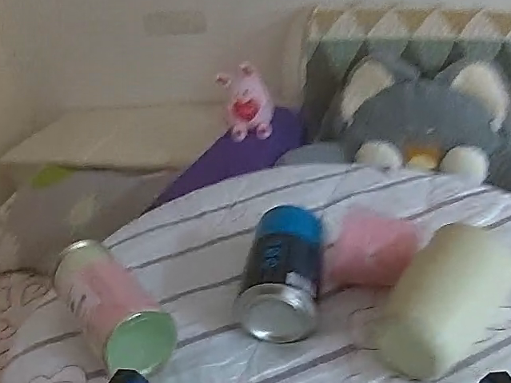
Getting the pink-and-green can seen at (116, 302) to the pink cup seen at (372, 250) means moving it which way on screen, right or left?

right

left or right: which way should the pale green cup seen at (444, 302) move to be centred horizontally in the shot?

left

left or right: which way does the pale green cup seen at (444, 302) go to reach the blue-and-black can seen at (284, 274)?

left

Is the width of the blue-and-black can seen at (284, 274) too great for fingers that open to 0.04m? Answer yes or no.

yes

